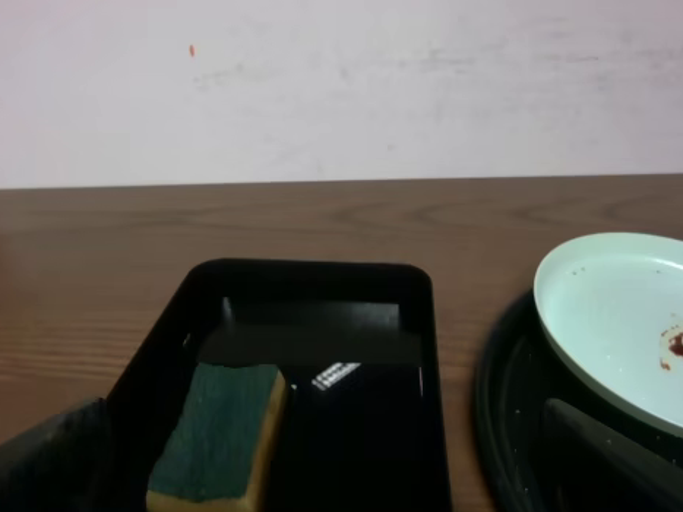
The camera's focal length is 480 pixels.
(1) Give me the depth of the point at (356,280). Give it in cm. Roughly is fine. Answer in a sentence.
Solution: The camera is 37cm from the point at (356,280).
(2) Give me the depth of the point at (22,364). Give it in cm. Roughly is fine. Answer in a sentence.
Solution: The camera is 34cm from the point at (22,364).
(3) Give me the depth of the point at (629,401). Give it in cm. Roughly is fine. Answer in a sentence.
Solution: The camera is 27cm from the point at (629,401).
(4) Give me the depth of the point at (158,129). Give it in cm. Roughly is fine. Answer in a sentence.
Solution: The camera is 59cm from the point at (158,129).
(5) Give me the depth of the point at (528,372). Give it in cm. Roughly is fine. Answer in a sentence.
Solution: The camera is 32cm from the point at (528,372).
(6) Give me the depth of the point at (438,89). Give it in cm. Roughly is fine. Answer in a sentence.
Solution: The camera is 55cm from the point at (438,89).
